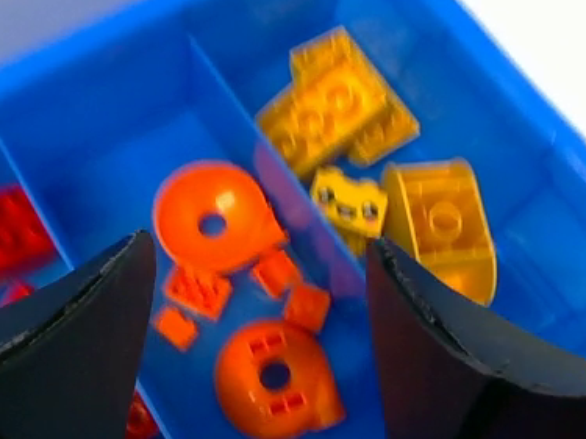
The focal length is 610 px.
To back off from the blue tray at (157, 88), should the gripper slide right or left?
(a) right (b) left
a
As pictured, is the orange disc-shaped lego at (213, 216) to the right or the left of the gripper fingers?
(a) right (b) left
b
Moving the blue tray at (157, 88) toward the small orange lego at (275, 271): is that a move to the left or to the right in this view?
(a) left (b) right
b
Horizontally, is the gripper to the left or right of the small orange brick at (307, 306) in the frame?
(a) right (b) left
b
Compared to the small orange brick at (307, 306), is the orange disc-shaped lego at (213, 216) down or up on screen?
(a) up (b) down
a
If the gripper travels 5 centimeters the way it's pointing, do its fingertips stop short of the point level with the blue tray at (157, 88)?
(a) Yes (b) No
a
